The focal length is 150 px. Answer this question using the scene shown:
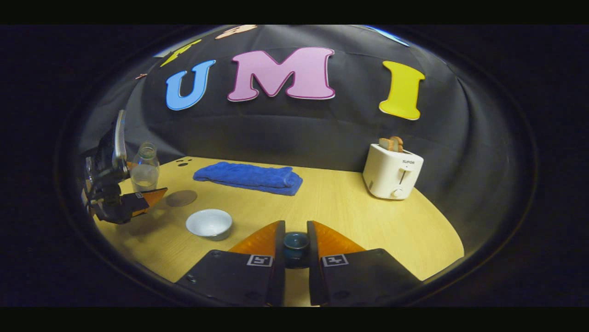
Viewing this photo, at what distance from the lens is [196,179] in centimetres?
42.6

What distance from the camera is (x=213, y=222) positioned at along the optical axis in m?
0.225

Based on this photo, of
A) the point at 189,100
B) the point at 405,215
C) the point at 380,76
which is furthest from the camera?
the point at 189,100

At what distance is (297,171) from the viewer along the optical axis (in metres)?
0.550

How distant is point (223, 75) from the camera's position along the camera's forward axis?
1.311ft

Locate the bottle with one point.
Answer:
[145,168]

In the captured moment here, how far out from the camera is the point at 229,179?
1.375 feet

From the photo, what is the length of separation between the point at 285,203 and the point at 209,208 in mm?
188

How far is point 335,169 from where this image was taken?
1.882 ft

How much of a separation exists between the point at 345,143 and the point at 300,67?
343 millimetres

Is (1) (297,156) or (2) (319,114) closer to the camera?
(2) (319,114)

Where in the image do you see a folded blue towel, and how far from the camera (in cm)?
(248, 177), 42.9 cm

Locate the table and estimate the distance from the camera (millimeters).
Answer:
[349, 212], 317 millimeters

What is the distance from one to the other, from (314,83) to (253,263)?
50.4 cm

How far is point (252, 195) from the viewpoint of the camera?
0.377 metres

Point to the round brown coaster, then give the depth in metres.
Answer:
(181, 198), 0.314 metres

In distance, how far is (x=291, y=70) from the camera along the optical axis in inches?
14.96

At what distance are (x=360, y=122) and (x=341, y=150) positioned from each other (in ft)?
0.448

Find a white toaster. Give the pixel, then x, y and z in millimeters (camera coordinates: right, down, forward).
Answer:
[391,170], at (241, 3, 314)

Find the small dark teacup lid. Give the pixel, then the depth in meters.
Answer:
(296,245), 0.104 meters

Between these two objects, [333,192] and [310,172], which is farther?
[310,172]

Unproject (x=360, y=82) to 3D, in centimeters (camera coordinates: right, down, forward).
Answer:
(20.9, -32.1, 36.5)

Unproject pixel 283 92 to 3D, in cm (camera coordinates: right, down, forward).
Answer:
(-3.9, -29.0, 42.6)
